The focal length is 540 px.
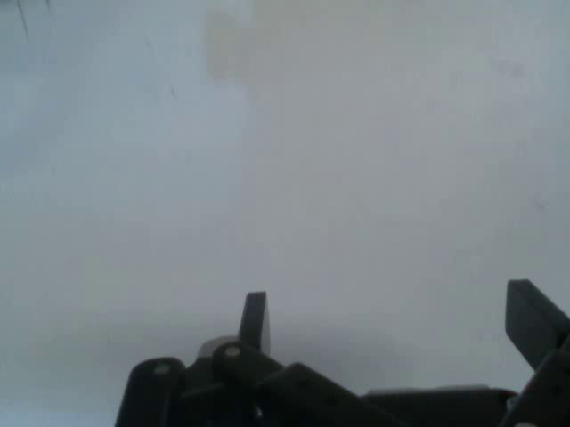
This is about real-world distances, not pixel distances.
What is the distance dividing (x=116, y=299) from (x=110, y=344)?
35mm

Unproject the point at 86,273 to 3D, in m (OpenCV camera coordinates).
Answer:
(-0.148, 0.045, 0.405)

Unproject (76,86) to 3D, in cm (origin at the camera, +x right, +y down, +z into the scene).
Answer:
(-15.3, -9.3, 39.8)

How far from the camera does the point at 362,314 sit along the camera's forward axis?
37.6 centimetres

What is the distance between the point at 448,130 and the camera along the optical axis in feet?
1.185

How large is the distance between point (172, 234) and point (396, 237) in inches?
6.33

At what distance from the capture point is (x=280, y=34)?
0.374m

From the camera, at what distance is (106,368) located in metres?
0.407

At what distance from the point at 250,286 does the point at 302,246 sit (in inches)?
1.87

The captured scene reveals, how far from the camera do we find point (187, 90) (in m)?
0.386

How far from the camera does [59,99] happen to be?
400mm

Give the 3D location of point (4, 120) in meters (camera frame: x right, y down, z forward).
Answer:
(-0.211, -0.069, 0.407)

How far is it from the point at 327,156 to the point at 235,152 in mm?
65

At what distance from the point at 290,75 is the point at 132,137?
0.124m

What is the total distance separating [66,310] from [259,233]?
0.160m

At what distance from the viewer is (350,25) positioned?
36.7 cm

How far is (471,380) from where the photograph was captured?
367 millimetres

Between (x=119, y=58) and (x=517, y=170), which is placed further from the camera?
(x=119, y=58)

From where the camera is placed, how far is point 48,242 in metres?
0.408

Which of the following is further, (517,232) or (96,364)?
(96,364)

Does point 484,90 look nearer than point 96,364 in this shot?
Yes
